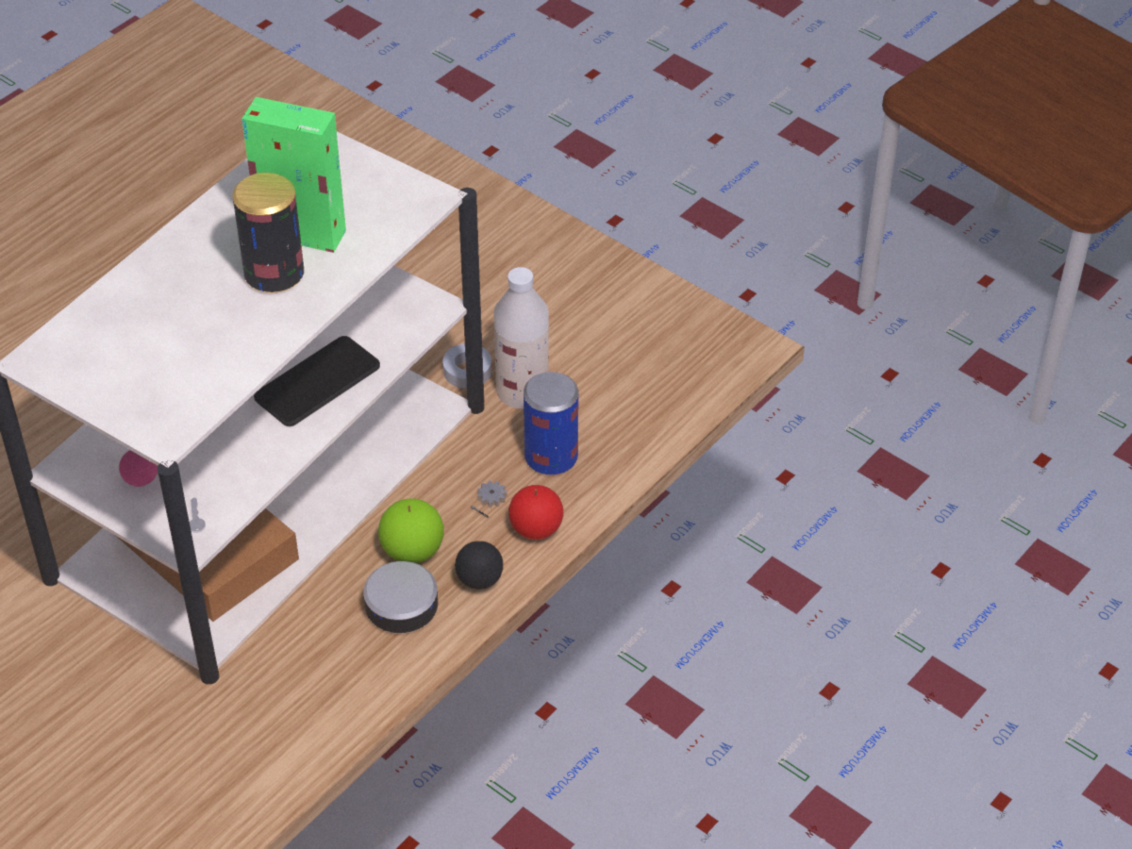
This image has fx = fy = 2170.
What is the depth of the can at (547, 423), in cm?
262.0
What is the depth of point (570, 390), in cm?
259.0
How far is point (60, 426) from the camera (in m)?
2.713
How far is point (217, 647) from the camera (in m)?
2.475
